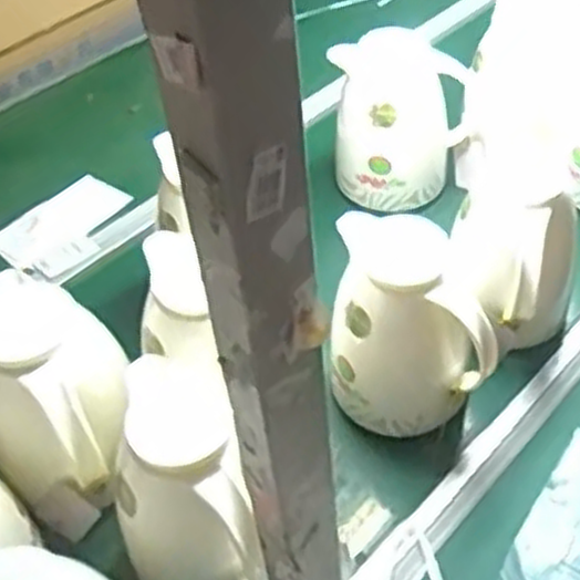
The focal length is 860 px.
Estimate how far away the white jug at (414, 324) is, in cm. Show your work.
Endpoints: (410, 214), (410, 438)
Physical size ≈ 22.4 cm
Size in the image = 438 − 214 = 224 px
Depth = focal length × physical size / size in the image = 860 × 22.4 / 224 = 86.0 cm
